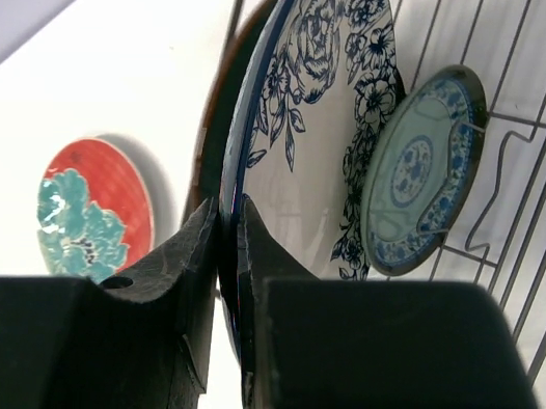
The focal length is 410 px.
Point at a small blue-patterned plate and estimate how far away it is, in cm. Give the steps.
Pixel: (424, 167)
Opposite edges: (383, 272), (462, 67)
Size in the image = √((462 - 383)² + (272 - 67)²) = 220 px
True size ≈ 14.6 cm
Distance = focal length × true size / size in the image = 410 × 14.6 / 220 = 27.2 cm
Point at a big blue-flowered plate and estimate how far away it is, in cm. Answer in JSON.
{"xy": [322, 89], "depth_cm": 19.4}
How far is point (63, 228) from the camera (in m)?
0.556
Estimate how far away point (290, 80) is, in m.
0.169
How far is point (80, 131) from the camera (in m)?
0.557
